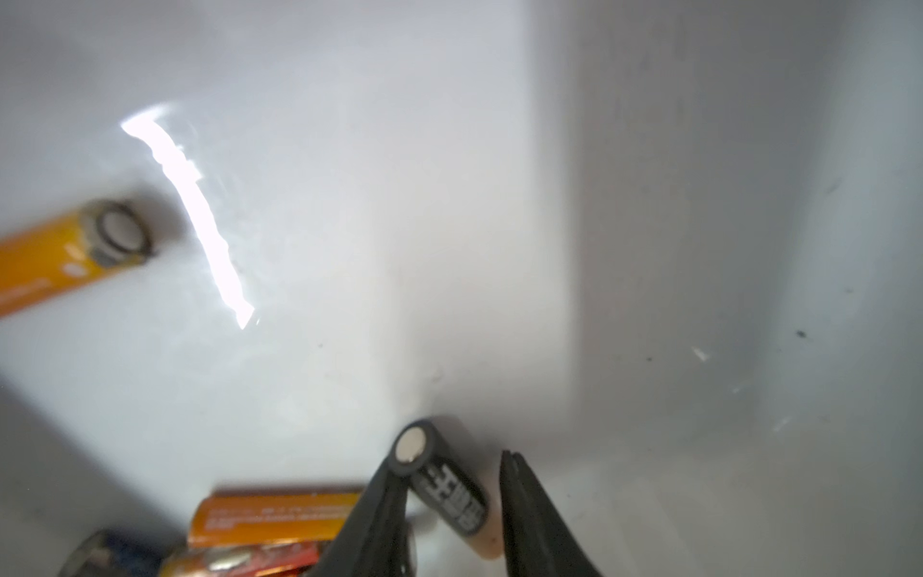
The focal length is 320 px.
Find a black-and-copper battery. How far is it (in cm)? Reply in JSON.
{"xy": [424, 461], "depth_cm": 7.9}
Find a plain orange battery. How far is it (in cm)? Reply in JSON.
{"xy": [270, 520], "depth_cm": 8.4}
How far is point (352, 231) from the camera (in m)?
0.060
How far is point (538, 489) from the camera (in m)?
0.077
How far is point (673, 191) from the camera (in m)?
0.066
